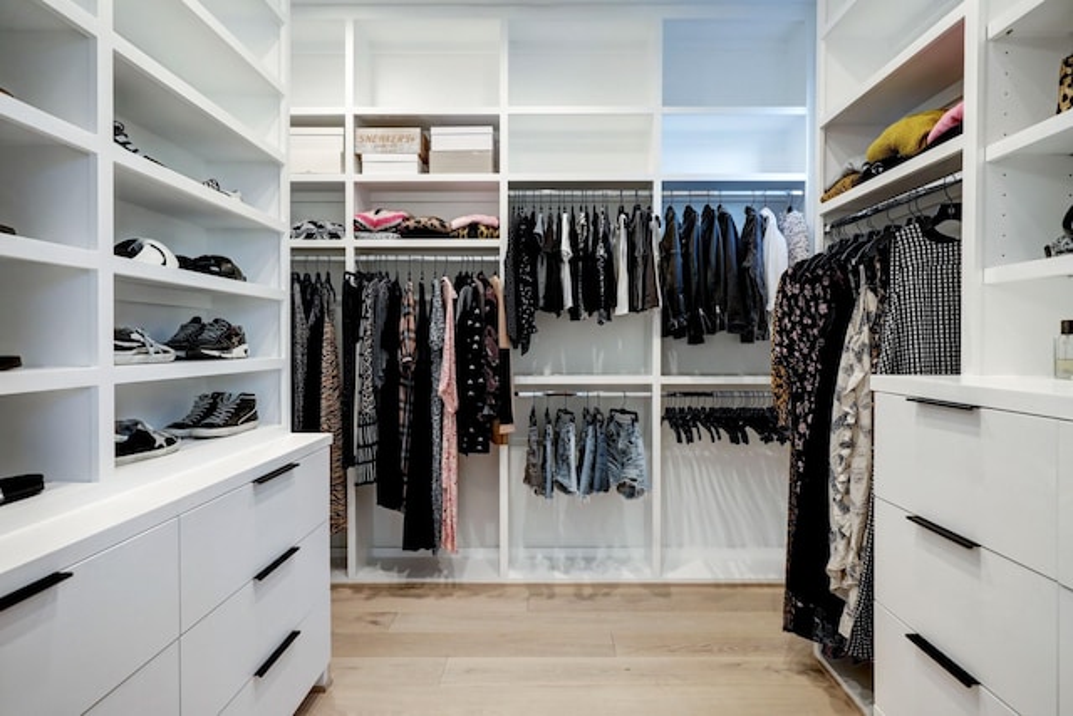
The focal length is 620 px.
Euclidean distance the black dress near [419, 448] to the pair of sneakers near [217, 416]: 0.91 m
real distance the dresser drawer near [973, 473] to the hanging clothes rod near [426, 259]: 2.31 m
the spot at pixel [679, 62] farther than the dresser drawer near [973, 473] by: 1.68 m
